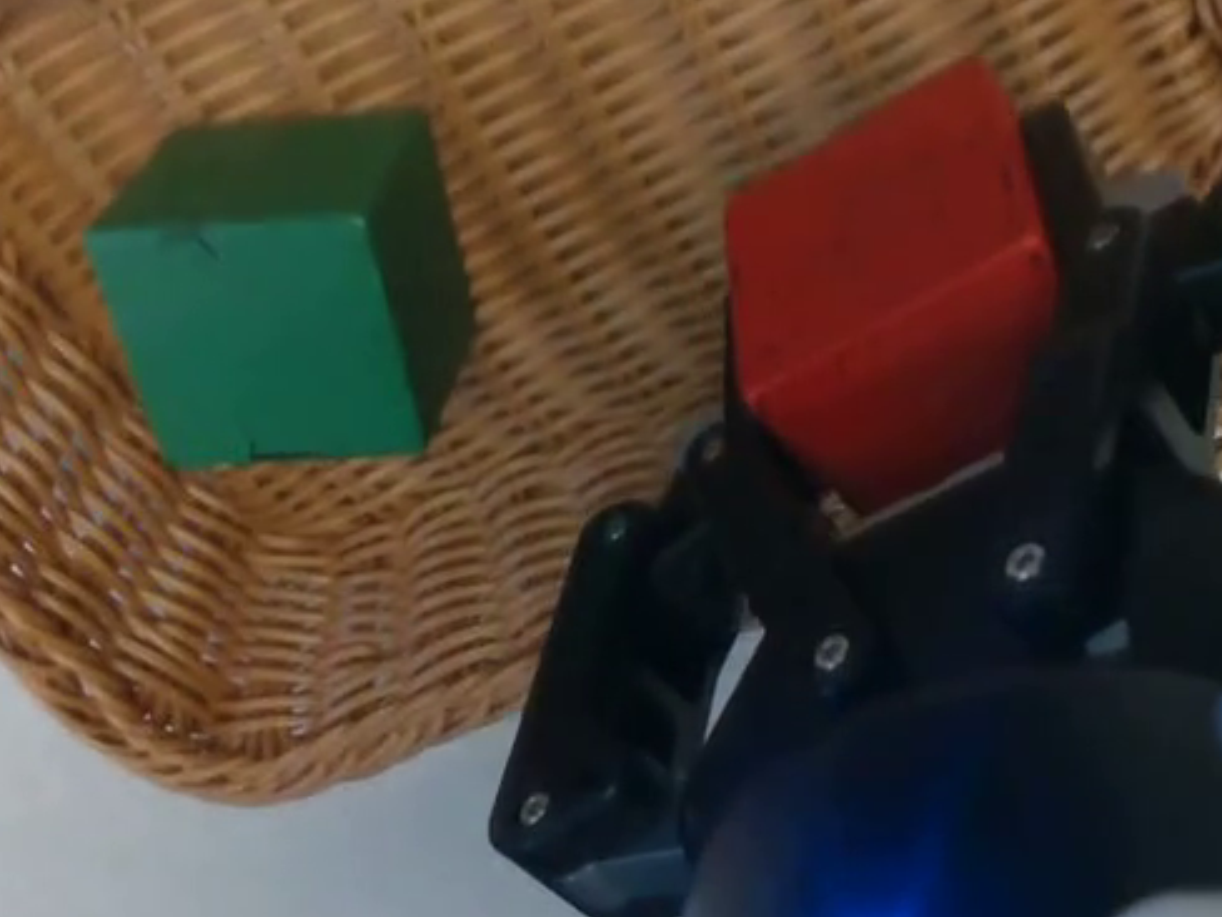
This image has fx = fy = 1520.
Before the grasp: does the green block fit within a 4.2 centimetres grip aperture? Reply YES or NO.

NO

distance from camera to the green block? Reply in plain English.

I'd say 26.6 centimetres.

